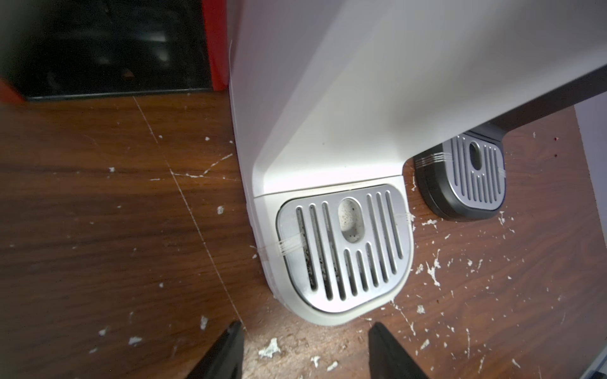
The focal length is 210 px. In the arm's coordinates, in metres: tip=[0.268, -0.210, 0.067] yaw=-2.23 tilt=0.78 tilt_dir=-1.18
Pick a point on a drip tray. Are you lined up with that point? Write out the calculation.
Drip tray: pixel (342, 249)
Where the gripper would land if lowered vertically: (274, 301)
Error right in the image ≈ 0.040 m
Error up in the image ≈ 0.028 m
Image right, in the arm's axes = (cos(yaw), sin(yaw)) = (cos(-2.23), sin(-2.23)) = (-0.612, -0.790)
Image up, in the arm's axes = (-sin(yaw), cos(yaw)) = (0.790, -0.612)
Move = error right × image right + error up × image up = 0.040 × (-0.612, -0.790) + 0.028 × (0.790, -0.612) = (-0.002, -0.049) m
Target = tip + move = (0.268, -0.210) + (-0.002, -0.049) = (0.266, -0.259) m
Length of the move = √((-0.002)² + (-0.049)²) = 0.049 m
Lined up (within 0.02 m)? 0.049 ≥ 0.02, so no
